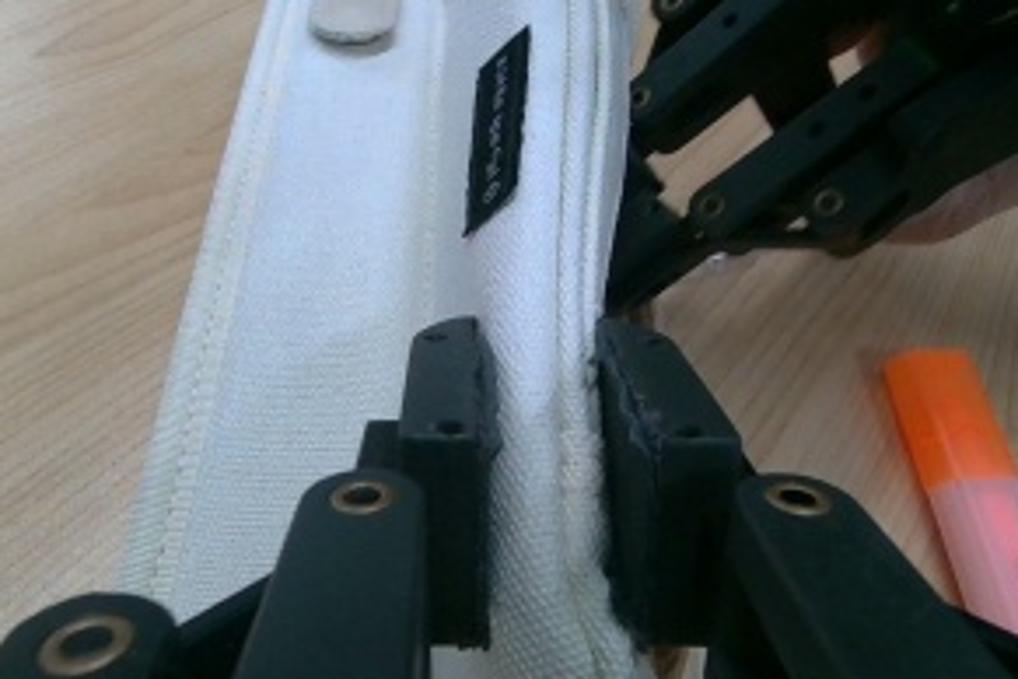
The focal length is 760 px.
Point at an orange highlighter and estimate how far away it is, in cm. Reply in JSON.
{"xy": [1002, 561], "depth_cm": 18.9}
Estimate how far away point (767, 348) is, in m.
0.225
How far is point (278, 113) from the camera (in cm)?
21.0
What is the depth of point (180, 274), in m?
0.196
